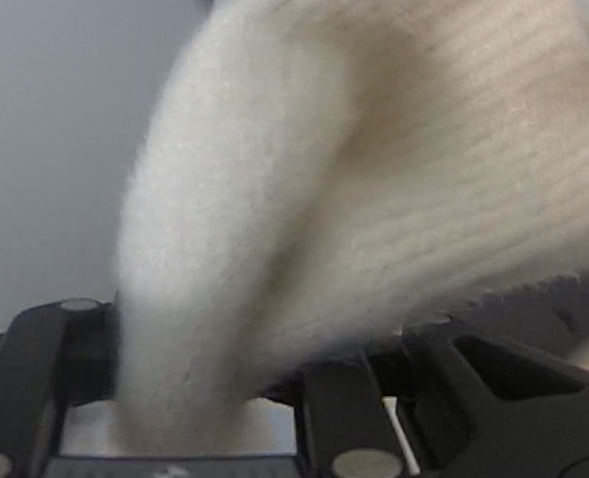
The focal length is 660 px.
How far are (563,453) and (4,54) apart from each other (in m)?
1.442

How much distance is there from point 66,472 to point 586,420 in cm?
5.5

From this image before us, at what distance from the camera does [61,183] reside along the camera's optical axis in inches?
55.02

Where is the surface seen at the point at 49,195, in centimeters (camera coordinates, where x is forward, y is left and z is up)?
(139.1, 53.2, 8.7)

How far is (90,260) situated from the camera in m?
1.458

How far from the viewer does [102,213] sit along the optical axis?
145.1 cm

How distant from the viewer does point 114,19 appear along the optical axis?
4.519 feet

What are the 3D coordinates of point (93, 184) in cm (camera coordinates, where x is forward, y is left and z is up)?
(143.0, 44.3, 11.6)

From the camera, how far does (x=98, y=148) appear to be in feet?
4.658

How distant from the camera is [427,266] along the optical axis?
8.4 cm

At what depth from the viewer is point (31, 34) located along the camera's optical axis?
130.5 cm

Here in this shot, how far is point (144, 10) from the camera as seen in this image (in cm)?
140.3

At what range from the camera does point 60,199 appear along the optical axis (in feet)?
4.605

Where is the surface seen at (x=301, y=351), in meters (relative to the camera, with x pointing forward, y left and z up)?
(0.090, -0.001, -0.015)

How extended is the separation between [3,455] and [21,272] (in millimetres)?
1452
